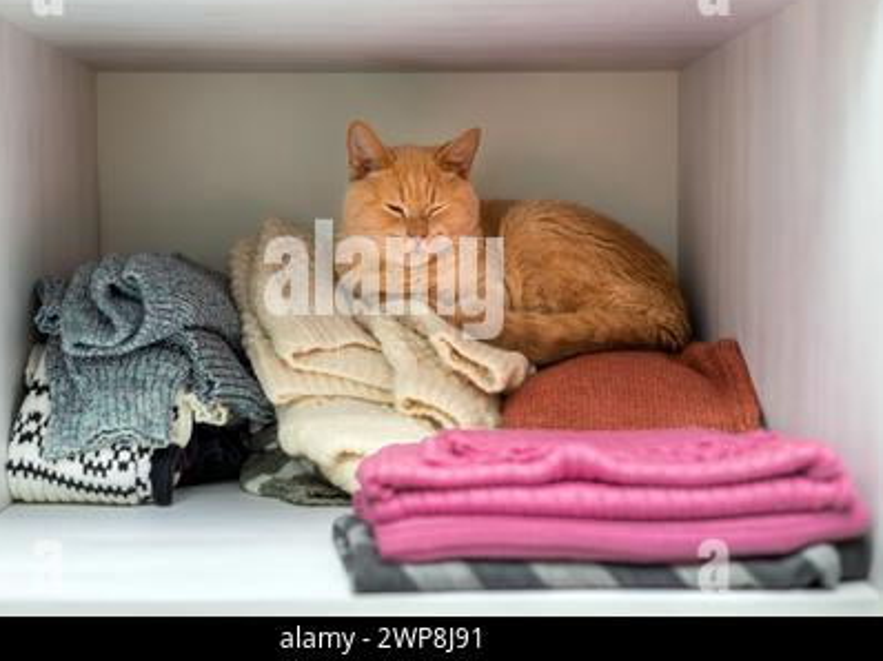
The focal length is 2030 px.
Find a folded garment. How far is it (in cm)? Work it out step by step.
Position in the image: (595, 573)
Edge pixels: (347, 568), (866, 573)
Apparent span = √((866 - 347)² + (573 - 568)²) = 519 px
Actual span ≈ 38.3 cm
Depth = focal length × actual span / apparent span = 2030 × 38.3 / 519 = 149.8 cm
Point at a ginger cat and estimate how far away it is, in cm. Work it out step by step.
Position in the image: (542, 251)
Edge pixels: (351, 158), (684, 340)
Apparent span = √((684 - 351)² + (340 - 158)²) = 379 px
Actual span ≈ 37.8 cm
Depth = focal length × actual span / apparent span = 2030 × 37.8 / 379 = 202.5 cm
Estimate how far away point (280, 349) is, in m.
1.842
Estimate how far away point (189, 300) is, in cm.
183.7
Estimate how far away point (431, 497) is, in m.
1.507
